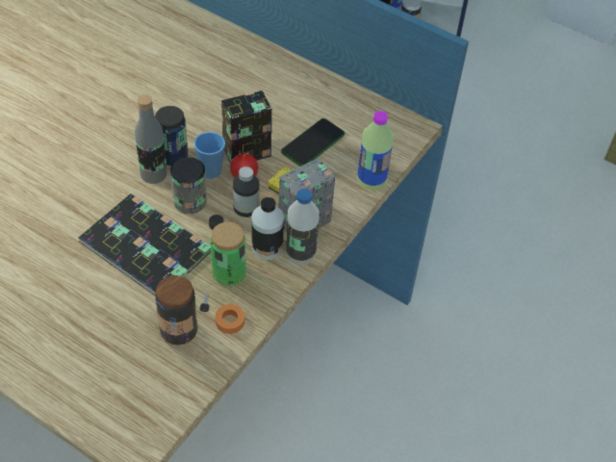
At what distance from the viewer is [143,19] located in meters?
2.515

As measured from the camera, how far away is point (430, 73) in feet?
7.326

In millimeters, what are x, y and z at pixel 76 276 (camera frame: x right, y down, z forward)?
(-478, 94, 2004)

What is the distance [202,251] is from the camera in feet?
6.692

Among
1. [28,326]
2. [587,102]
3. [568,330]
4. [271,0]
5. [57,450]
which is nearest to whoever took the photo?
[28,326]

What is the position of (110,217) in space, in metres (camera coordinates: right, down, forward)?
(-0.426, -0.030, 2.087)

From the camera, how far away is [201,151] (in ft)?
7.130

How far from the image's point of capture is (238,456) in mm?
2587

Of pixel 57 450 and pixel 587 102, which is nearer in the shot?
pixel 57 450

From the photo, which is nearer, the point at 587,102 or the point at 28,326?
the point at 28,326

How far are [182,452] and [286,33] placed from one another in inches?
44.66

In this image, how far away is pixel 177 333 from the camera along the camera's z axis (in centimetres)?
187.3

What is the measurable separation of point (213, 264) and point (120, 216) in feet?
0.859

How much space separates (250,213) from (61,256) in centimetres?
41.2

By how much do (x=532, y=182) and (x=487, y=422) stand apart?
0.927m

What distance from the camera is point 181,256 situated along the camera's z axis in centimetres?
202.9

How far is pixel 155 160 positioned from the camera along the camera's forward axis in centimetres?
211.2
